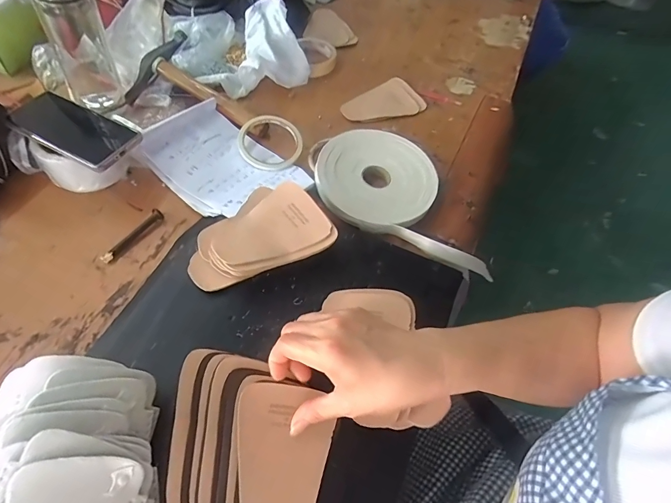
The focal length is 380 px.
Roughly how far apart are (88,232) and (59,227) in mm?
35

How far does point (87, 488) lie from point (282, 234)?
270mm

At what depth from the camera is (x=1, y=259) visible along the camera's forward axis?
42.2 cm

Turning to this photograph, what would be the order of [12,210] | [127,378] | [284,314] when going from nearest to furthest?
1. [127,378]
2. [284,314]
3. [12,210]

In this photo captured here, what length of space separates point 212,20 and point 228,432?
0.62 metres

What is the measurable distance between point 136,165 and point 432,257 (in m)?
0.42

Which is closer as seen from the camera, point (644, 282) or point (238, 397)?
point (238, 397)

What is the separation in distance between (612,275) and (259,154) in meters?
1.36

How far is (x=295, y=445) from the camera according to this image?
319 mm

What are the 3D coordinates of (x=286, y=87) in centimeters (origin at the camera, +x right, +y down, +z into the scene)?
(-8.1, -27.0, 62.5)

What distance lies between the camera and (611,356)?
34.8 centimetres

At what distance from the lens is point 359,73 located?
0.69m

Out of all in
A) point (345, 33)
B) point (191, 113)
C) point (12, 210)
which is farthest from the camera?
point (345, 33)

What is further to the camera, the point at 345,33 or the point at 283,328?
the point at 345,33

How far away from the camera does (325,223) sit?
1.408 ft

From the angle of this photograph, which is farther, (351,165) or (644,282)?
(644,282)

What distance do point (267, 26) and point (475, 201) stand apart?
0.42 meters

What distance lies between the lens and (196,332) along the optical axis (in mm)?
377

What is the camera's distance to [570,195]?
5.384 ft

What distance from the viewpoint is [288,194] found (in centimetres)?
44.7

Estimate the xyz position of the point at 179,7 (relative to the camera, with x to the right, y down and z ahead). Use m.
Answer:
(-0.278, -0.432, 0.664)

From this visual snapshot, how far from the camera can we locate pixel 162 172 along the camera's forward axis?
1.657 feet

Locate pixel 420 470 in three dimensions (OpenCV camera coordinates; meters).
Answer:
(0.098, 0.254, 0.449)
